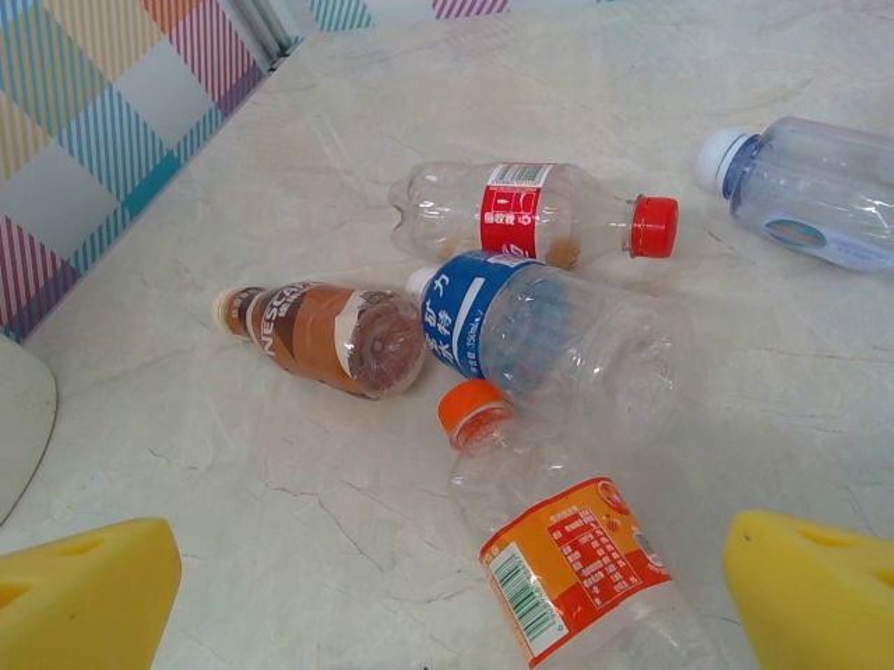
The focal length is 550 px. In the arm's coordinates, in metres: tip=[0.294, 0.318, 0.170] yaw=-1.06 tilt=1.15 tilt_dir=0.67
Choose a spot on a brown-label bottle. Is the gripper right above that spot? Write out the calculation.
Brown-label bottle: pixel (328, 335)
Going straight down, the gripper lands at: (558, 643)
Gap right in the picture ~ -0.092 m
Gap up in the picture ~ 0.136 m
Picture right, in the arm's axes = (cos(yaw), sin(yaw)) = (cos(-1.06), sin(-1.06)) = (0.489, -0.872)
Picture up, in the arm's axes = (-sin(yaw), cos(yaw)) = (0.872, 0.489)
Move = gap right * picture right + gap up * picture up = -0.092 * (0.489, -0.872) + 0.136 * (0.872, 0.489) = (0.074, 0.147) m
New position = tip + move = (0.294, 0.318) + (0.074, 0.147) = (0.368, 0.465) m
Length of the move = sqrt(0.074**2 + 0.147**2) = 0.165 m
Lined up (within 0.02 m)? 0.165 >= 0.02, so no
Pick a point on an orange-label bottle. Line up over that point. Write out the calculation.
Orange-label bottle: pixel (574, 560)
Going straight down, the gripper lands at: (558, 643)
Gap right in the picture ~ 0.010 m
Gap up in the picture ~ 0.023 m
Picture right, in the arm's axes = (cos(yaw), sin(yaw)) = (cos(-1.06), sin(-1.06)) = (0.489, -0.872)
Picture up, in the arm's axes = (-sin(yaw), cos(yaw)) = (0.872, 0.489)
Move = gap right * picture right + gap up * picture up = 0.010 * (0.489, -0.872) + 0.023 * (0.872, 0.489) = (0.025, 0.003) m
New position = tip + move = (0.294, 0.318) + (0.025, 0.003) = (0.319, 0.321) m
Length of the move = sqrt(0.025**2 + 0.003**2) = 0.025 m
Lined up to begin with (within 0.02 m)? 0.025 >= 0.02, so no
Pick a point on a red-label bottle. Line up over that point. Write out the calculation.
Red-label bottle: pixel (538, 217)
Going straight down, the gripper lands at: (558, 643)
Gap right in the picture ~ 0.016 m, ignoring height (the point only appears left of the landing spot because of the viewpoint)
Gap up in the picture ~ 0.188 m
Picture right, in the arm's axes = (cos(yaw), sin(yaw)) = (cos(-1.06), sin(-1.06)) = (0.489, -0.872)
Picture up, in the arm's axes = (-sin(yaw), cos(yaw)) = (0.872, 0.489)
Move = gap right * picture right + gap up * picture up = 0.016 * (0.489, -0.872) + 0.188 * (0.872, 0.489) = (0.172, 0.078) m
New position = tip + move = (0.294, 0.318) + (0.172, 0.078) = (0.466, 0.396) m
Length of the move = sqrt(0.172**2 + 0.078**2) = 0.189 m
Lined up to begin with (within 0.02 m)? 0.189 >= 0.02, so no
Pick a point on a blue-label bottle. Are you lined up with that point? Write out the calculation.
Blue-label bottle: pixel (538, 335)
Going straight down, the gripper lands at: (558, 643)
Gap right in the picture ~ 0.009 m, ignoring height (the point only appears left of the landing spot because of the viewpoint)
Gap up in the picture ~ 0.111 m
Picture right, in the arm's axes = (cos(yaw), sin(yaw)) = (cos(-1.06), sin(-1.06)) = (0.489, -0.872)
Picture up, in the arm's axes = (-sin(yaw), cos(yaw)) = (0.872, 0.489)
Move = gap right * picture right + gap up * picture up = 0.009 * (0.489, -0.872) + 0.111 * (0.872, 0.489) = (0.101, 0.046) m
New position = tip + move = (0.294, 0.318) + (0.101, 0.046) = (0.395, 0.364) m
Length of the move = sqrt(0.101**2 + 0.046**2) = 0.111 m
Lined up (within 0.02 m)? 0.111 >= 0.02, so no
